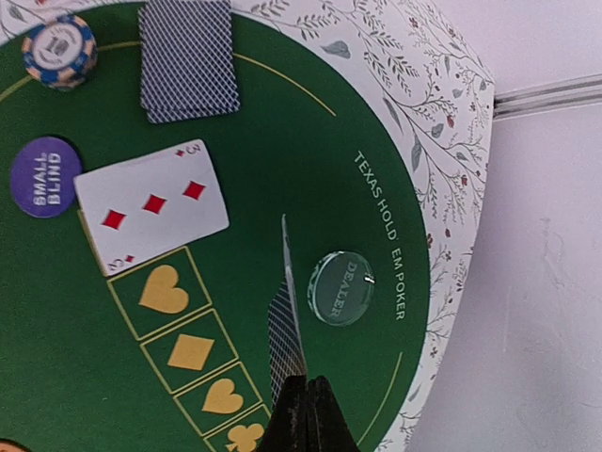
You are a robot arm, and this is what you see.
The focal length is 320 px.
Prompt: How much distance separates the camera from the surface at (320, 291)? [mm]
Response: 236mm, roughly.

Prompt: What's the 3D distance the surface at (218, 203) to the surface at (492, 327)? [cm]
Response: Close to 36.5cm.

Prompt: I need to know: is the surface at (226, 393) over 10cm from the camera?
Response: Yep

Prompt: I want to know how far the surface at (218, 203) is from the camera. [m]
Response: Estimated at 0.197m.

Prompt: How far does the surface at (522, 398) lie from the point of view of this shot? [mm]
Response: Estimated at 278mm.

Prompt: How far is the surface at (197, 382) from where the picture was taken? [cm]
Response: Estimated at 19.3cm.

